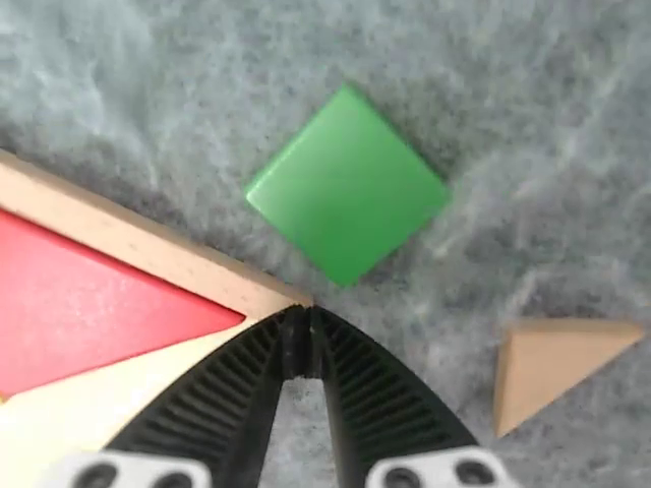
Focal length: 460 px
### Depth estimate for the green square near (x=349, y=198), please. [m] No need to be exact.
0.11

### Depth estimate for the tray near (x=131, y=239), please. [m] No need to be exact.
0.11

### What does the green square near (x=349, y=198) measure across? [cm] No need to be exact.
4

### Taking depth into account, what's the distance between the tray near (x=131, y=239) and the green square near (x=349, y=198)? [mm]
54

